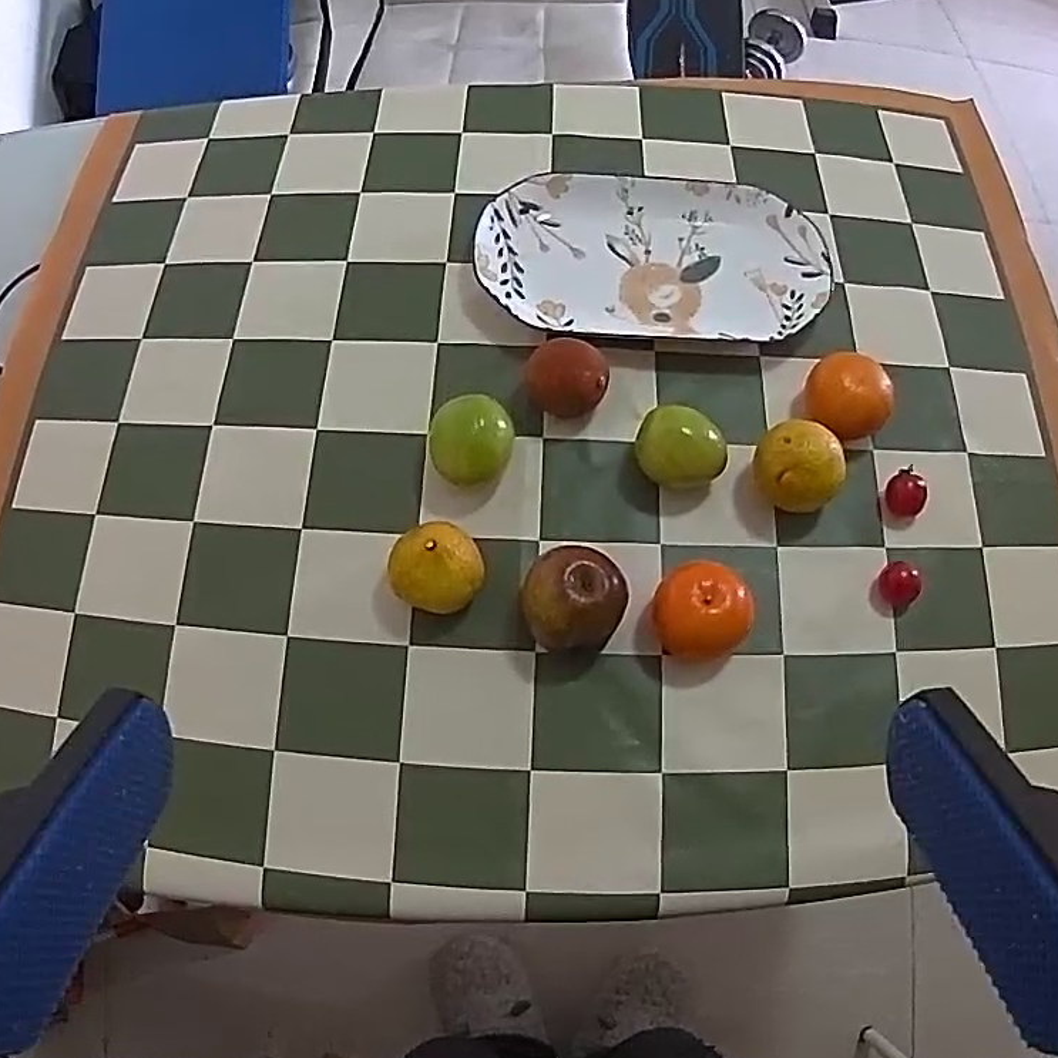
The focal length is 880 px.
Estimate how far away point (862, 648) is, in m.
0.537
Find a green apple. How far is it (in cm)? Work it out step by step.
Position in the image: (679, 446)
Edges: (634, 445), (725, 445)
Size in the image = 725 - 634 = 91 px
True size ≈ 6.0 cm
Distance = focal length · true size / size in the image = 880 · 6.0 / 91 = 58.0 cm
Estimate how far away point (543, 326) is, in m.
0.622
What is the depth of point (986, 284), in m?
0.675
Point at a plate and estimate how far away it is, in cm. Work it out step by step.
Position in the image: (585, 254)
Edges: (475, 247), (831, 269)
Size in the image = √((831 - 475)² + (269 - 247)²) = 357 px
True size ≈ 28.0 cm
Distance = focal length · true size / size in the image = 880 · 28.0 / 357 = 69.0 cm
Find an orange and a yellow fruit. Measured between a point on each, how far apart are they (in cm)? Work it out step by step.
Orange: at (704, 607), depth ≈ 50.6 cm
Yellow fruit: at (435, 568), depth ≈ 51.4 cm
Difference across the image ≈ 16.1 cm
Depth difference = 51.4 - 50.6 = 0.8 cm
Total distance = √(difference across the image² + depth difference²) = √(16.1² + 0.8²) = 16.1 cm
